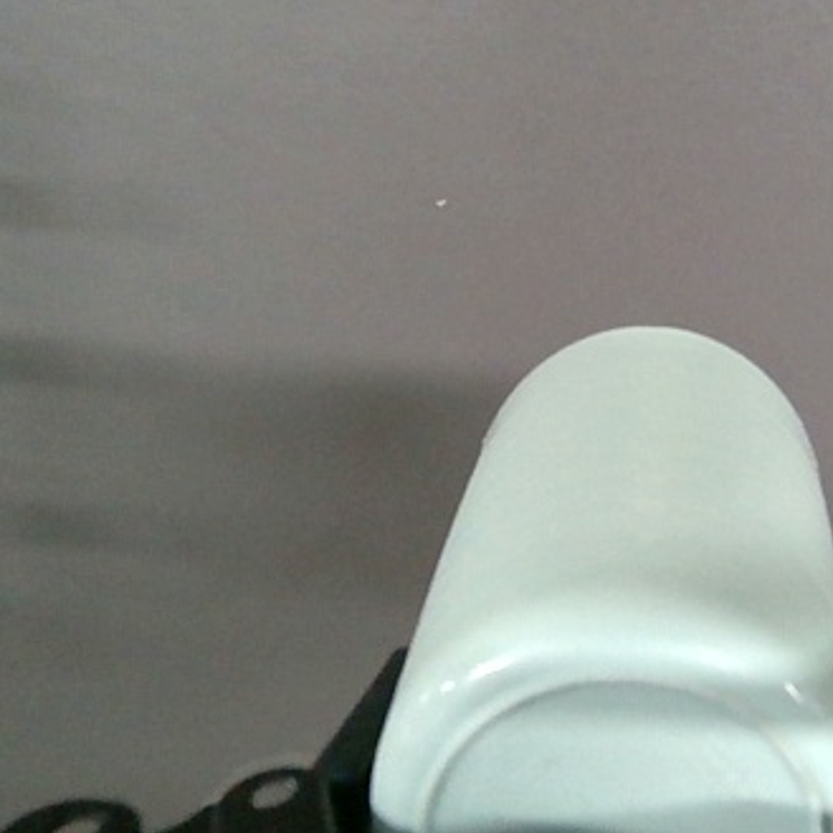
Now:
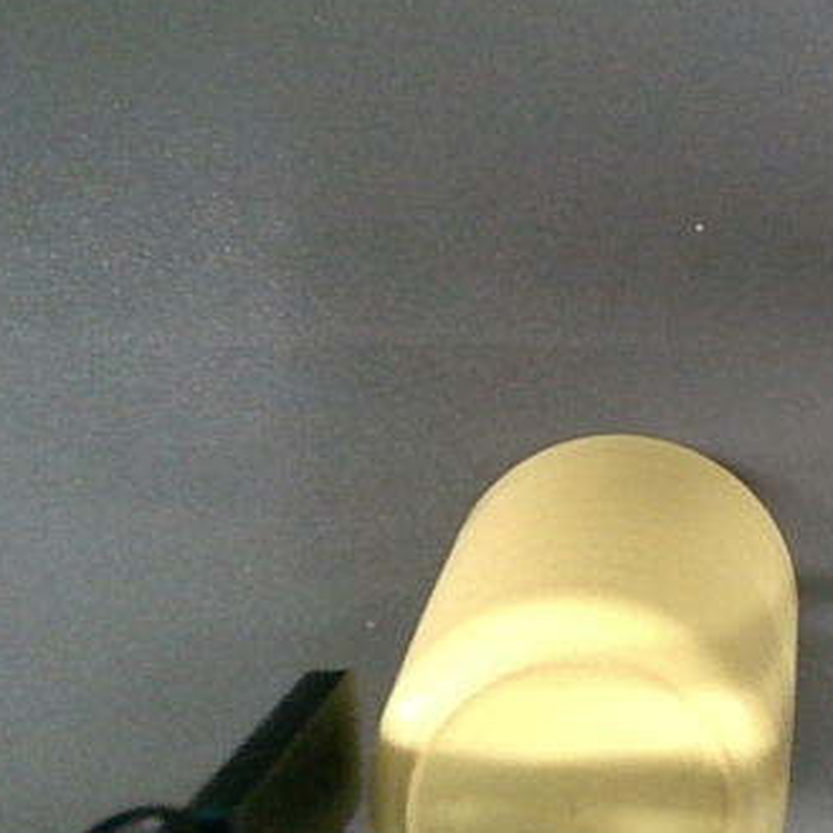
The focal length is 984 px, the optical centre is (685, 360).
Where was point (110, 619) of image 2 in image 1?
out of view
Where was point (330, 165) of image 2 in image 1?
out of view
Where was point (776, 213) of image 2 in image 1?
out of view
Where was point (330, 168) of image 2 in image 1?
out of view
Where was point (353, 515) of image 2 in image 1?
out of view
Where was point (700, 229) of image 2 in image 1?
out of view
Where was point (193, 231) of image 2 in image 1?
out of view
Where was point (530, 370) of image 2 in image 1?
out of view
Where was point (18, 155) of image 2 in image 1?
out of view
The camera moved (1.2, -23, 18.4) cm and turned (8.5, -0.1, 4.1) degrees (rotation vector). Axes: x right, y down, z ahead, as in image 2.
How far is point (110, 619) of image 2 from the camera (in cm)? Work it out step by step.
Match in image 1: out of view, so can't triangulate
Depth by eye ≈ 21.1 cm
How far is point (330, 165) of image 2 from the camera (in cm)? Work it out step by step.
Match in image 1: out of view, so can't triangulate
Depth by eye ≈ 20.4 cm
